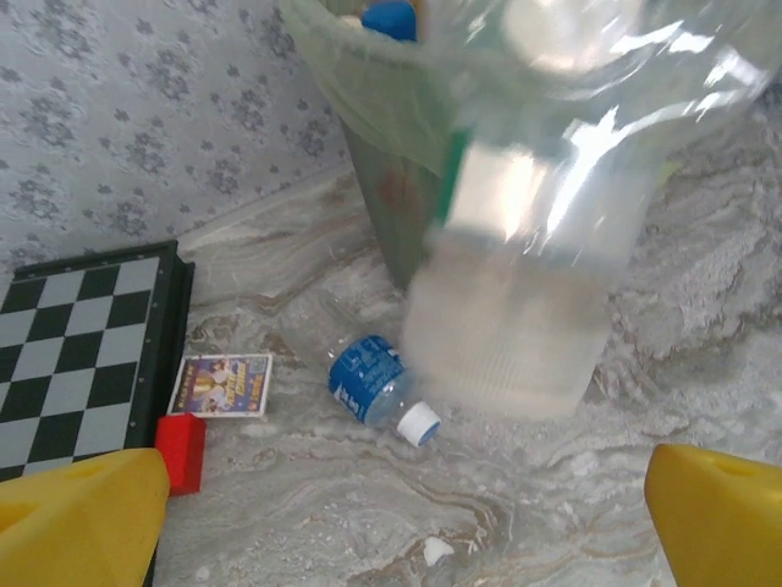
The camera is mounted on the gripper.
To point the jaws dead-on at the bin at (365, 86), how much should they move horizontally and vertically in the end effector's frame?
Move 1.9 cm to the left and 6.2 cm up.
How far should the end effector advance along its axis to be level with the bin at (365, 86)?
19.1 cm or so.
